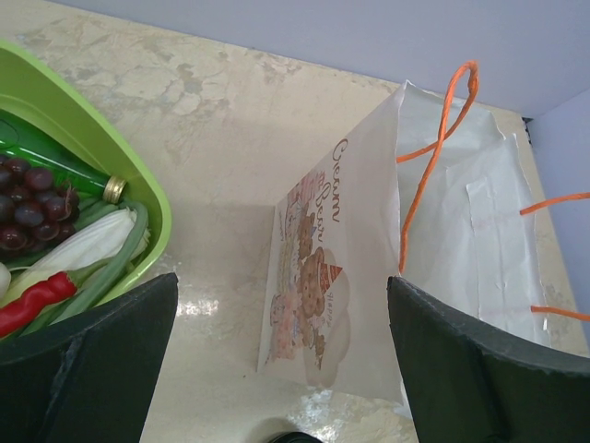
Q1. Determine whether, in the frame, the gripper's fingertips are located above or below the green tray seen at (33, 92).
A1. In the frame, the gripper's fingertips are below the green tray seen at (33, 92).

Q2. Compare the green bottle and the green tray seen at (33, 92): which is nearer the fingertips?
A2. The answer is the green bottle.

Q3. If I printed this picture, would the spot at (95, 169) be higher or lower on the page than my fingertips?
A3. In the picture, the spot at (95, 169) appears higher than the fingertips.

